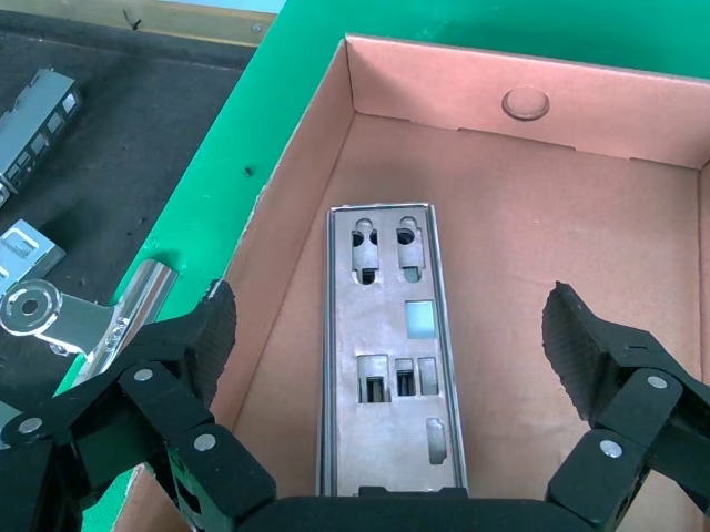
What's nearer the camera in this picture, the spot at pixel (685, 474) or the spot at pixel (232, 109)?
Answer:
Going with the spot at pixel (685, 474).
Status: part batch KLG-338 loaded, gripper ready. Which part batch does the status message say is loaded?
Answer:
KLG-338
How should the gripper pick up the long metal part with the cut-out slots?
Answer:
Close the two fingers gently on its long side edges and lift it straight up.
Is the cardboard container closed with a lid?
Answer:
No, it's open.
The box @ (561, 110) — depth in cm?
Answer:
That's 23.3 cm.
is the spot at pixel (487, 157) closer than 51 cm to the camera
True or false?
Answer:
True.
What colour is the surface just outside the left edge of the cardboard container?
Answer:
It is a bright green surface, with a dark area beyond it.
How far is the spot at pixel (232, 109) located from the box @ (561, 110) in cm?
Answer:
18.2 cm
